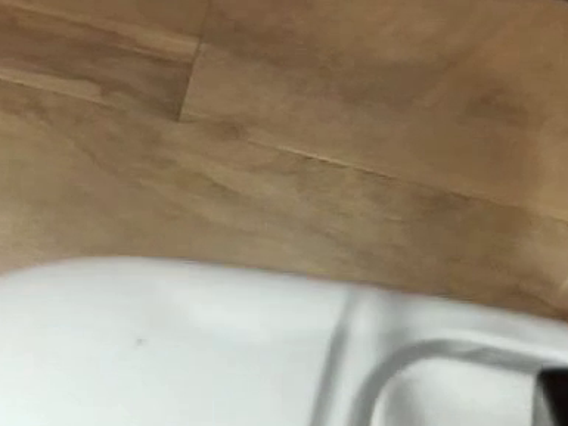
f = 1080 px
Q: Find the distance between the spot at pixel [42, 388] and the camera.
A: 19.3 centimetres
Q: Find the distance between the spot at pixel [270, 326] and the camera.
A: 19.1 centimetres
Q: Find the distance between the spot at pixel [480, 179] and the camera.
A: 77.5 centimetres
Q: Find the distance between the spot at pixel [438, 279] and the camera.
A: 77.2 centimetres
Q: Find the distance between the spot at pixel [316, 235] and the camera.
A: 79.5 centimetres
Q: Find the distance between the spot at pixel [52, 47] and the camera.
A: 85.7 centimetres
